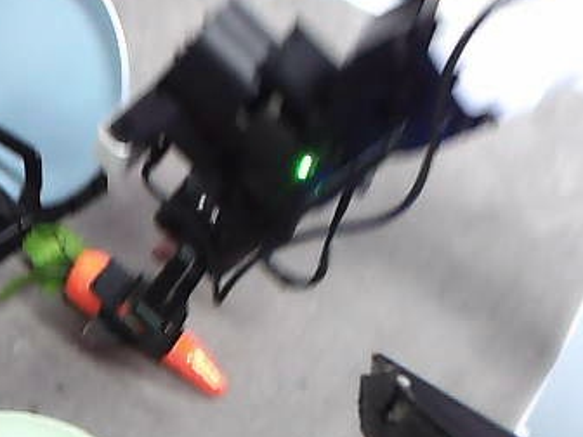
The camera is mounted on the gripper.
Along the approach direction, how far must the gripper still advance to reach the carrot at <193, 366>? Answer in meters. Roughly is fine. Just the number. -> 0.36
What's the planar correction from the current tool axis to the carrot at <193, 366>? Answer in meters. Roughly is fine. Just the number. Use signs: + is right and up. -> (0.01, -0.21)
